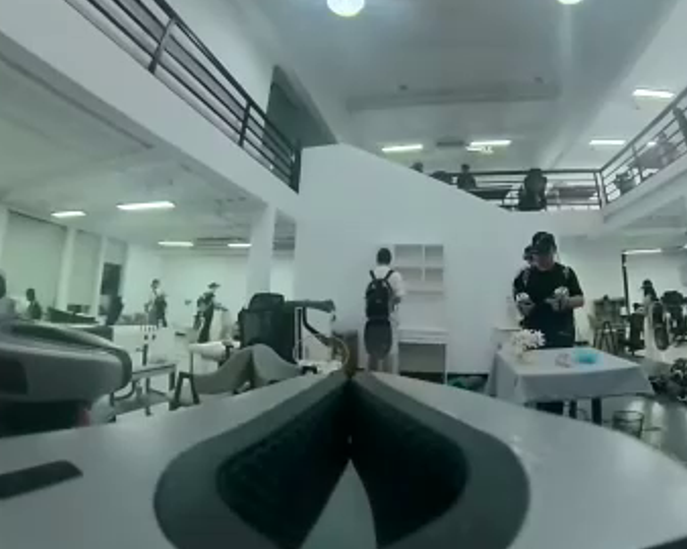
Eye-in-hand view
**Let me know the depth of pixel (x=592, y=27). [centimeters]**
It's 355.6 cm away.

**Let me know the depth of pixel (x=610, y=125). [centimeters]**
It's 602.3 cm away.

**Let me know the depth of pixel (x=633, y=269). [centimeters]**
It's 596.9 cm away.

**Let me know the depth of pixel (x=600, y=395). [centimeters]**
It's 139.3 cm away.

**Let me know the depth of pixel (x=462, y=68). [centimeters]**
It's 550.0 cm away.

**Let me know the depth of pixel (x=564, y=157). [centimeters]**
It's 796.0 cm away.

